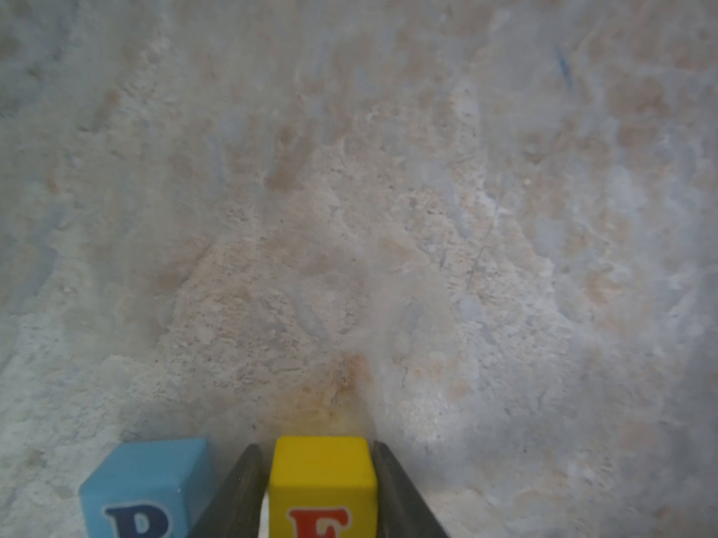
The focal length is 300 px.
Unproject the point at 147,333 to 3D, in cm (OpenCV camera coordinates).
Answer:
(-6.1, 1.8, 8.0)

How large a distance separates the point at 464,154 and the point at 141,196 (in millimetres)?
88

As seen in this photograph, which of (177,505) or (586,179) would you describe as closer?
(177,505)

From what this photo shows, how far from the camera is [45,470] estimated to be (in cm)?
8.0

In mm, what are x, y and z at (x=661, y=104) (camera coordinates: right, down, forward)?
(79, -41, 92)

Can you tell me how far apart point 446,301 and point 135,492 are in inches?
3.80

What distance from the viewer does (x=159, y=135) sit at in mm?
74

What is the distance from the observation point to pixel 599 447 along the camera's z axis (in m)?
0.104

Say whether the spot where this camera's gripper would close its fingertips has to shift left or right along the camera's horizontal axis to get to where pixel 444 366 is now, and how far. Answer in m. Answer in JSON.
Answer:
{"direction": "right", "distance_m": 0.037}

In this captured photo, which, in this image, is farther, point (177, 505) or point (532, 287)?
point (532, 287)

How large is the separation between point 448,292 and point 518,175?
35mm

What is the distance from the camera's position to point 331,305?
3.41 inches

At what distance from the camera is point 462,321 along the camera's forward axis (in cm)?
9.3

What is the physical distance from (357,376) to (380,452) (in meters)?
0.021

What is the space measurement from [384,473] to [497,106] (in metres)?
0.095

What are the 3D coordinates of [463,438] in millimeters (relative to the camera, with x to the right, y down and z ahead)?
(32, 50, 97)

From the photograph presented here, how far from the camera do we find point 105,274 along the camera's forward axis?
0.076m

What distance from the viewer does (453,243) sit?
0.294ft

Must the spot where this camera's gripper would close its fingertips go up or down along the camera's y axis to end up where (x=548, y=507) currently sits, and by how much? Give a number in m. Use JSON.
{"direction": "down", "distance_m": 0.020}

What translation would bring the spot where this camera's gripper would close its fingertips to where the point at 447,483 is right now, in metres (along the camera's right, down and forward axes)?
(0.040, 0.011, 0.006)

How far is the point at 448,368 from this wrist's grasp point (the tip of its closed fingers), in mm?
46

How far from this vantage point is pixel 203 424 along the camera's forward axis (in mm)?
86

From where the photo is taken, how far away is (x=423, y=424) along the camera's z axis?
0.095 metres
